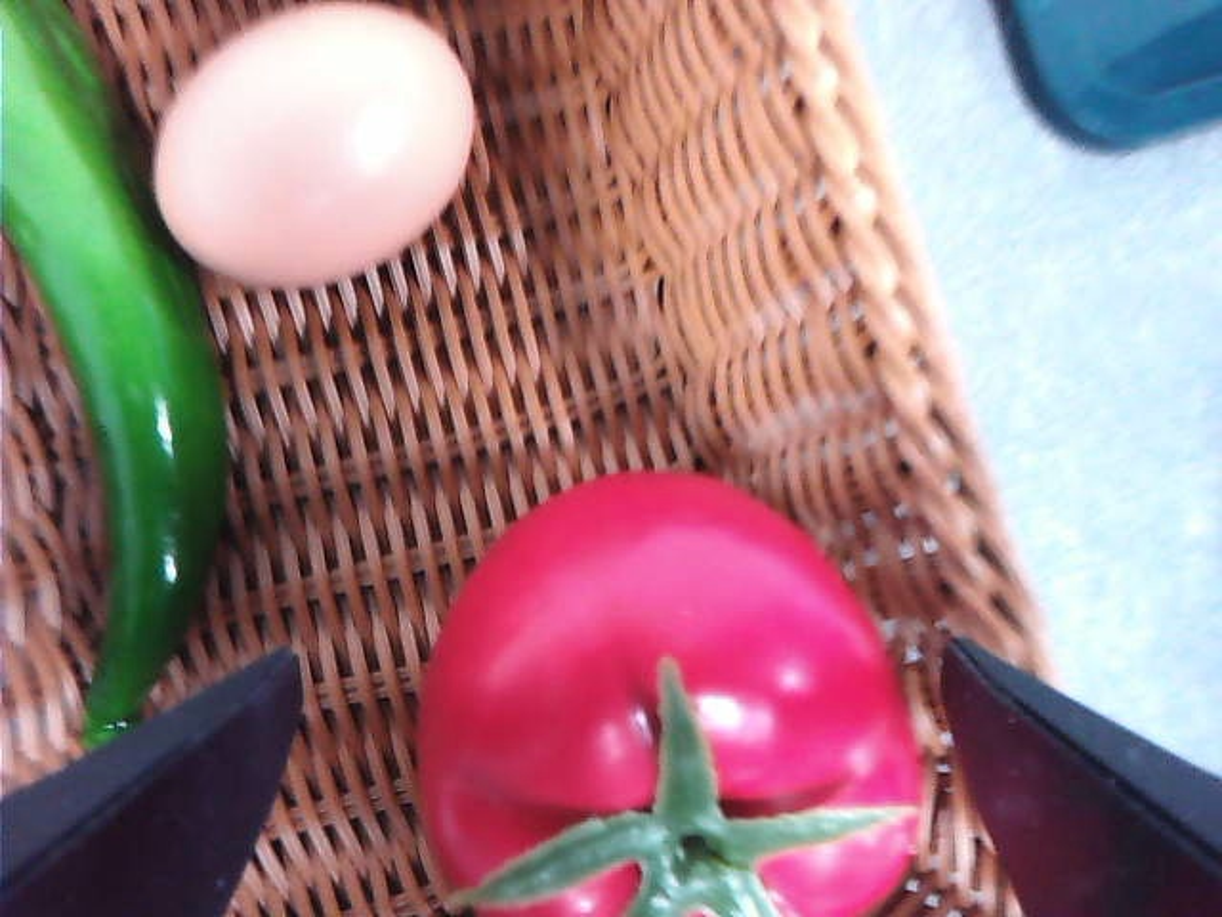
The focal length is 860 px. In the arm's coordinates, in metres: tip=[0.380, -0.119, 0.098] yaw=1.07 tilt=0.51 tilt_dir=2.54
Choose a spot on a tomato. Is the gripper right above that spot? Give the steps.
Tomato: pixel (659, 698)
Spot straight below the gripper: (632, 667)
Gap right in the image ~ 0.004 m
Gap up in the image ~ -0.003 m
Image right, in the arm's axes = (cos(yaw), sin(yaw)) = (cos(1.07), sin(1.07)) = (0.480, 0.877)
Image up, in the arm's axes = (-sin(yaw), cos(yaw)) = (-0.877, 0.480)
Move = gap right * image right + gap up * image up = 0.004 * (0.480, 0.877) + (-0.003) * (-0.877, 0.480) = (0.005, 0.002) m
Target = tip + move = (0.380, -0.119) + (0.005, 0.002) = (0.385, -0.117) m
Length of the move = sqrt(0.005**2 + 0.002**2) = 0.005 m
Lined up (within 0.02 m)? 0.005 < 0.02, so yes
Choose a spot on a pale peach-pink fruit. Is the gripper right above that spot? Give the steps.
Pale peach-pink fruit: pixel (316, 146)
Spot straight below the gripper: (632, 667)
Gap right in the image ~ -0.053 m
Gap up in the image ~ 0.089 m
Image right, in the arm's axes = (cos(yaw), sin(yaw)) = (cos(1.07), sin(1.07)) = (0.480, 0.877)
Image up, in the arm's axes = (-sin(yaw), cos(yaw)) = (-0.877, 0.480)
Move = gap right * image right + gap up * image up = -0.053 * (0.480, 0.877) + 0.089 * (-0.877, 0.480) = (-0.103, -0.004) m
Target = tip + move = (0.380, -0.119) + (-0.103, -0.004) = (0.277, -0.123) m
Length of the move = sqrt((-0.103)**2 + (-0.004)**2) = 0.103 m
Lined up (within 0.02 m)? 0.103 >= 0.02, so no
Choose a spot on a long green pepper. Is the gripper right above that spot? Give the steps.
Long green pepper: pixel (132, 383)
Spot straight below the gripper: (632, 667)
Gap right in the image ~ -0.087 m
Gap up in the image ~ 0.049 m
Image right, in the arm's axes = (cos(yaw), sin(yaw)) = (cos(1.07), sin(1.07)) = (0.480, 0.877)
Image up, in the arm's axes = (-sin(yaw), cos(yaw)) = (-0.877, 0.480)
Move = gap right * image right + gap up * image up = -0.087 * (0.480, 0.877) + 0.049 * (-0.877, 0.480) = (-0.085, -0.053) m
Target = tip + move = (0.380, -0.119) + (-0.085, -0.053) = (0.295, -0.172) m
Length of the move = sqrt((-0.085)**2 + (-0.053)**2) = 0.100 m
Lined up (within 0.02 m)? 0.100 >= 0.02, so no
